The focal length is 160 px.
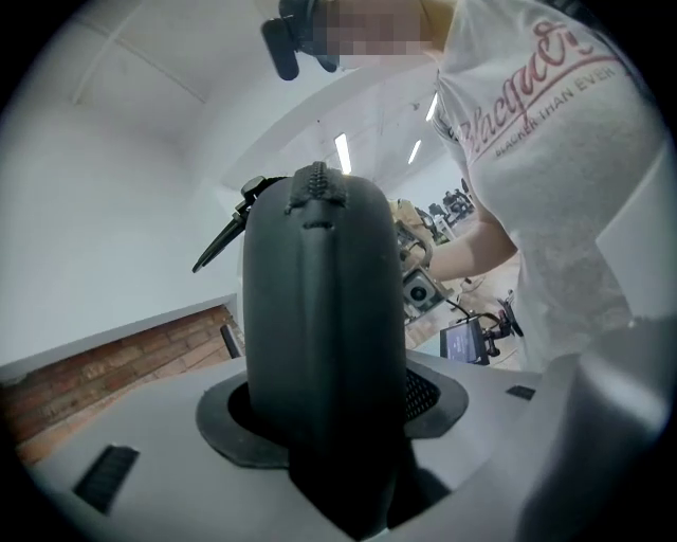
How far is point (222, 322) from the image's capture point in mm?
704

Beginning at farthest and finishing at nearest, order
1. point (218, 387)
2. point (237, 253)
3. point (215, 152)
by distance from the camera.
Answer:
1. point (215, 152)
2. point (237, 253)
3. point (218, 387)

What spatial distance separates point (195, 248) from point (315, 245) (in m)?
0.979

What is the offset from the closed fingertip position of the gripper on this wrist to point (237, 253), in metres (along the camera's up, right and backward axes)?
(0.129, -0.504, -0.618)

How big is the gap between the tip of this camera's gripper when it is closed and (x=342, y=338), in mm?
60

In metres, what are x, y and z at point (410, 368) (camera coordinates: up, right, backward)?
(-0.052, 0.038, -0.070)

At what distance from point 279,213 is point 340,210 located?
2.5cm

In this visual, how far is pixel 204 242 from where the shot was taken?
0.753 m

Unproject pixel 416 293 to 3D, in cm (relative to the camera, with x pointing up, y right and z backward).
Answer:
(-2.9, 9.2, -17.0)

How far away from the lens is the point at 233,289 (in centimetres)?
76.1

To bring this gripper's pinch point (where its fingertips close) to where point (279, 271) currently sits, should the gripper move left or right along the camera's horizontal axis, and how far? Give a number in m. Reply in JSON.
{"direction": "left", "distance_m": 0.029}

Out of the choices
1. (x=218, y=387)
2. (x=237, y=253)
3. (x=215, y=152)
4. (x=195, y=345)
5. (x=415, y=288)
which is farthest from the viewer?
(x=215, y=152)

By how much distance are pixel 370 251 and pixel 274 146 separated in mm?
1454

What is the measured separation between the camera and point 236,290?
75.7 centimetres

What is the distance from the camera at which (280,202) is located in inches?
2.49

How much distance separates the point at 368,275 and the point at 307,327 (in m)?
0.031

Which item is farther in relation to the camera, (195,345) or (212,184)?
(212,184)

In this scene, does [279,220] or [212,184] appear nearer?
[279,220]

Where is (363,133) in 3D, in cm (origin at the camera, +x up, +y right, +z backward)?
(217.5, 43.9, -211.0)

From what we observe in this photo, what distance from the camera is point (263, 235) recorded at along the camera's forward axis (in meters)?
0.063

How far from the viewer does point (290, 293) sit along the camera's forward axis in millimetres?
57

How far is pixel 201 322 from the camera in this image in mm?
598

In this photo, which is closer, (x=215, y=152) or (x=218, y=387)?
(x=218, y=387)

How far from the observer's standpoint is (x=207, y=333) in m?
0.590

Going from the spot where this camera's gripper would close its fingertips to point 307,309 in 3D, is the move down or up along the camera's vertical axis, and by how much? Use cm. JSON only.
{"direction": "up", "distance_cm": 3.9}

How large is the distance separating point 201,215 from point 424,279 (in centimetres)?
112.0

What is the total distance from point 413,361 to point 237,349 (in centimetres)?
57.0
